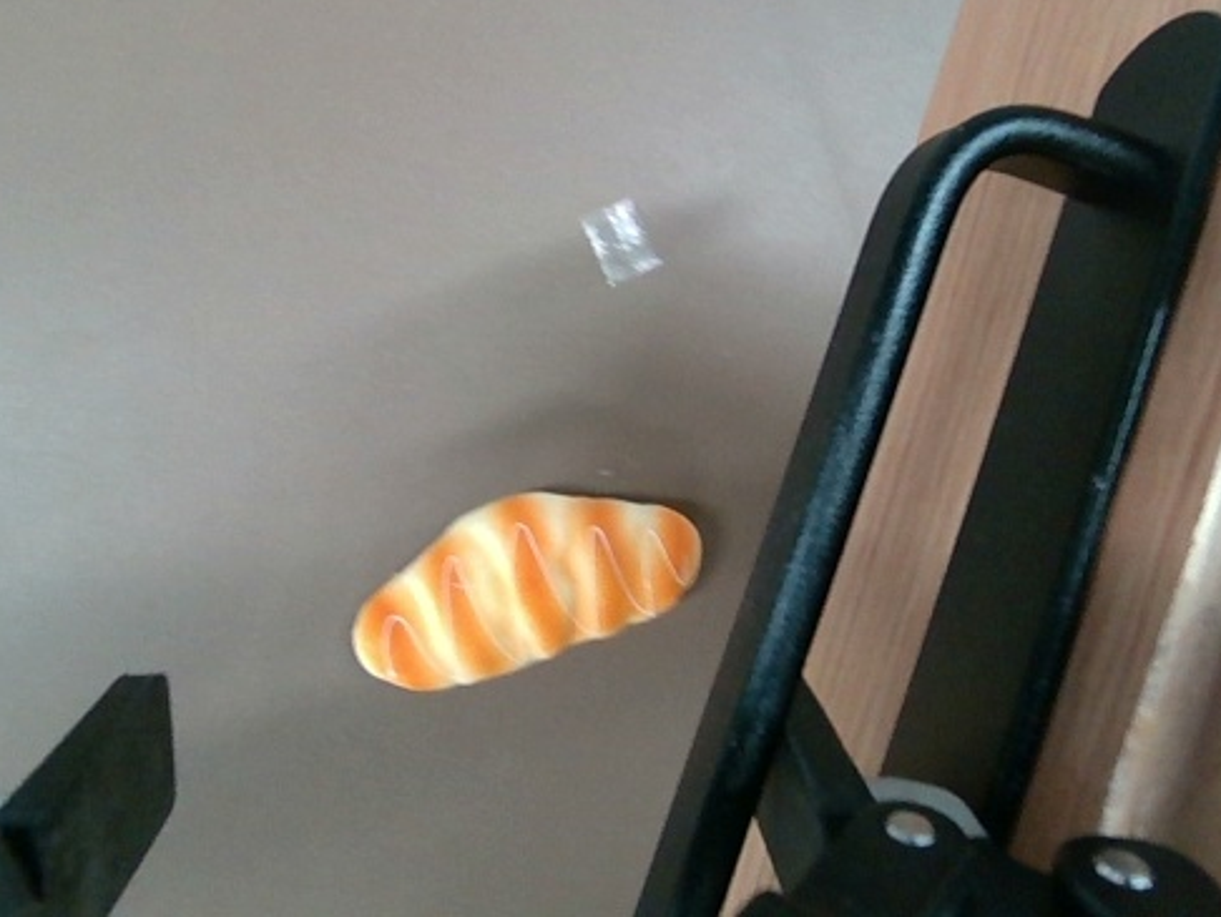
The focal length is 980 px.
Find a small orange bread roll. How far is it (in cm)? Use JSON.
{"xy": [528, 591], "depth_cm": 35.7}
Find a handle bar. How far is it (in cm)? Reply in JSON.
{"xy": [842, 440], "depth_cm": 11.6}
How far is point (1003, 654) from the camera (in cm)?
13.3
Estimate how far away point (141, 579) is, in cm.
38.2
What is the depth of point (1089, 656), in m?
0.12
